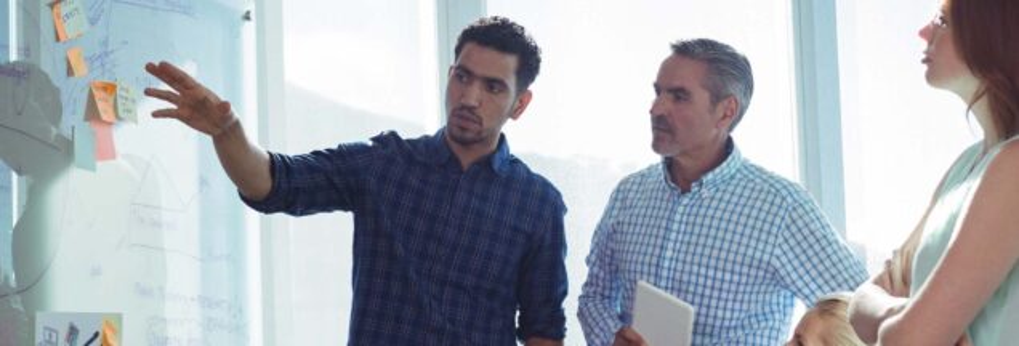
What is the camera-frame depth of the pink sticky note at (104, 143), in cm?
237.0
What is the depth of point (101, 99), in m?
2.365
